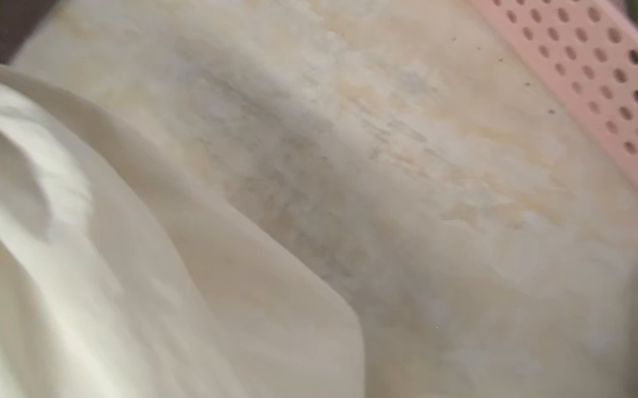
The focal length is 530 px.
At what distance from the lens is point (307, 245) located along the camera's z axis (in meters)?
0.296

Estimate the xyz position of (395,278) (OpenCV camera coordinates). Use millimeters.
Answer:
(43, 42, 288)

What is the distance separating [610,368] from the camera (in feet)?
0.879

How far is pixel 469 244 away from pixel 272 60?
0.162 meters

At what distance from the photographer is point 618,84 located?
0.904 feet

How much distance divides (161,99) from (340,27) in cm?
12.2

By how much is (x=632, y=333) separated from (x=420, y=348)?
0.370ft

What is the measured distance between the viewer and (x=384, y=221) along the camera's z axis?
30.0cm

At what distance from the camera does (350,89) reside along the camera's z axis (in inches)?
13.00

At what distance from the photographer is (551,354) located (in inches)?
10.69

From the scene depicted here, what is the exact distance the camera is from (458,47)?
338mm

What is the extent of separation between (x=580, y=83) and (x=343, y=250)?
163 millimetres

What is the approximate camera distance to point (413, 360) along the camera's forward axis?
273 millimetres

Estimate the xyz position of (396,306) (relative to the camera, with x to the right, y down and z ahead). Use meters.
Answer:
(0.042, 0.055, 0.283)

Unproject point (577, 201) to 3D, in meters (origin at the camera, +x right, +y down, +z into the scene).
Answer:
(0.149, 0.002, 0.299)

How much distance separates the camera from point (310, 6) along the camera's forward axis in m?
0.353
